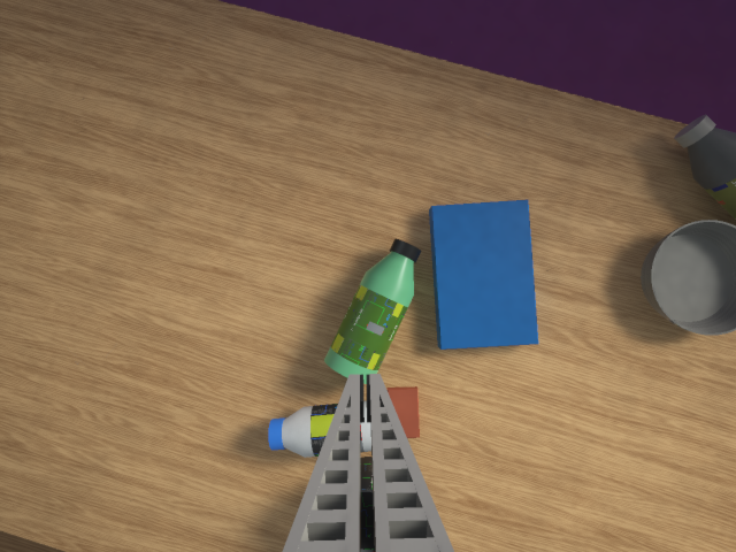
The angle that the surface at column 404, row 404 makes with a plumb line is 90°.
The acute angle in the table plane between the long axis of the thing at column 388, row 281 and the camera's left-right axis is 65°.
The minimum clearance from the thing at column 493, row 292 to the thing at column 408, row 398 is 4.9 cm.
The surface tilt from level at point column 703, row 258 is 0°.
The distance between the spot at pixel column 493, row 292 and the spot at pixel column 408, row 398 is 14.2 cm.
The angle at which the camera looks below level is 88°.
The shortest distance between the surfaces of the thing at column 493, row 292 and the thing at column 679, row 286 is 11.2 cm.
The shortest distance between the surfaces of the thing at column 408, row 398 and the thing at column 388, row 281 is 2.3 cm.
